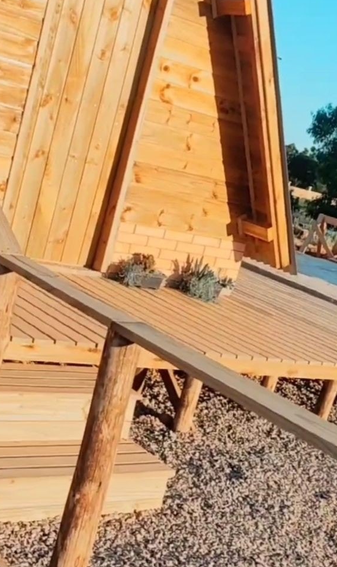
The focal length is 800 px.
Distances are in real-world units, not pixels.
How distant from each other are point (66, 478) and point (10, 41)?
3.58 metres

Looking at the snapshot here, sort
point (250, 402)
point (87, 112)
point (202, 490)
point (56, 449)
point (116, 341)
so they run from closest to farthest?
point (250, 402)
point (116, 341)
point (56, 449)
point (202, 490)
point (87, 112)

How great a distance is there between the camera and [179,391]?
23.2ft

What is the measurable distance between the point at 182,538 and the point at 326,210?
2862cm

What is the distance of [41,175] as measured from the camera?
22.7 ft

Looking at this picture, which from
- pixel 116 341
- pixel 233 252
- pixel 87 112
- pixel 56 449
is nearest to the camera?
pixel 116 341

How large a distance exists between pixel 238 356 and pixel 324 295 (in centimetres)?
543

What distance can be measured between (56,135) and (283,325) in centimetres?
288

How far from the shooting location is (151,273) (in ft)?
25.1

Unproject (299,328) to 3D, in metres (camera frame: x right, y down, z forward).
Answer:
(1.31, 0.45, 7.99)

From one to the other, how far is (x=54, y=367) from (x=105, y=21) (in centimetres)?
318

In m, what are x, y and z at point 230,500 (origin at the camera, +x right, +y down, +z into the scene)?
(0.45, 1.58, 5.74)

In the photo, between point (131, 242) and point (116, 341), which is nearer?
point (116, 341)

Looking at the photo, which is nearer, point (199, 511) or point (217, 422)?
point (199, 511)

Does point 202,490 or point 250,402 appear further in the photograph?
point 202,490

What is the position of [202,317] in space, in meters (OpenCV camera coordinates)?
(0.30, 0.31, 7.11)

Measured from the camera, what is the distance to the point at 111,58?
7027mm

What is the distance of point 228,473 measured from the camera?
6.27m

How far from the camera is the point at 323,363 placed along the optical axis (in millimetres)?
6720

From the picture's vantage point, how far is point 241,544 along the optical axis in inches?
200

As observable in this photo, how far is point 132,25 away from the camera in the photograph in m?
7.05

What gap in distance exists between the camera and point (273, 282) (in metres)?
11.4

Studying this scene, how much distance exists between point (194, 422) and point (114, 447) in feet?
14.8
